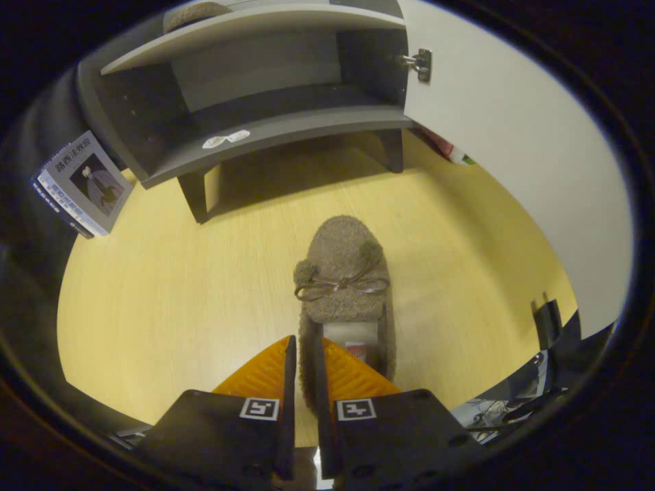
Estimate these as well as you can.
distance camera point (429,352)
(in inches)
It's about 7.5 in away.
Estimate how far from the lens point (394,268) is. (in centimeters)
About 24.6 cm from the camera.
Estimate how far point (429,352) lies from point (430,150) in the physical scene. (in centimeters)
That's roughly 42.5 cm.
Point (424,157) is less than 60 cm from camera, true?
yes
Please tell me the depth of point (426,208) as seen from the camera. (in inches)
Roughly 11.8 in.
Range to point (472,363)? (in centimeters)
Maybe 17.6 cm.
